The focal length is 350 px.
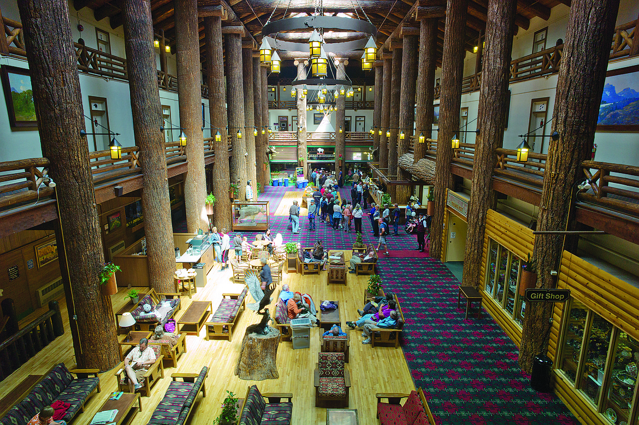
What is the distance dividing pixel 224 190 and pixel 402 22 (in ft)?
37.7

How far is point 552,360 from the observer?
21.4 ft

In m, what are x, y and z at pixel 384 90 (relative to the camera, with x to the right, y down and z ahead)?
(4.24, -7.93, 22.94)

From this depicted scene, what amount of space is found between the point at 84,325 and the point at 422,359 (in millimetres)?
6777

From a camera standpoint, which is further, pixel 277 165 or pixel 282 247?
pixel 277 165

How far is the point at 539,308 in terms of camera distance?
21.8 ft

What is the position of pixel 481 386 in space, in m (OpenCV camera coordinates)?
(3.04, 3.25, 6.60)

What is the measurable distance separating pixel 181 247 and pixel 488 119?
1050cm

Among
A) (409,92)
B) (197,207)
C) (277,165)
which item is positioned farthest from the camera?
(277,165)

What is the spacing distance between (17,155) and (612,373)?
40.8 ft

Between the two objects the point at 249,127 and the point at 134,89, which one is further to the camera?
the point at 249,127

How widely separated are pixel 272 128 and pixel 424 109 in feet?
70.0

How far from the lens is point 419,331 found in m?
8.45

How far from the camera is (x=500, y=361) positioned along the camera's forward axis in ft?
24.1

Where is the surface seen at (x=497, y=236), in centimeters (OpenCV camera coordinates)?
(447, 60, 888)

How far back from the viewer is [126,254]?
11.9m

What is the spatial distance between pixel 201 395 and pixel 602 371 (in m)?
6.72

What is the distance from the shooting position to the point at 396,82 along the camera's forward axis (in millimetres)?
20484

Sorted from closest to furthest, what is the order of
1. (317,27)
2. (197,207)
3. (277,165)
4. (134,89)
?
(317,27), (134,89), (197,207), (277,165)

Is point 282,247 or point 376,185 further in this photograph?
point 376,185

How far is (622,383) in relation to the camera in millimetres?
5230

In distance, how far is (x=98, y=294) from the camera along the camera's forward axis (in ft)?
22.2

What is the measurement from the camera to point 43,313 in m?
9.23
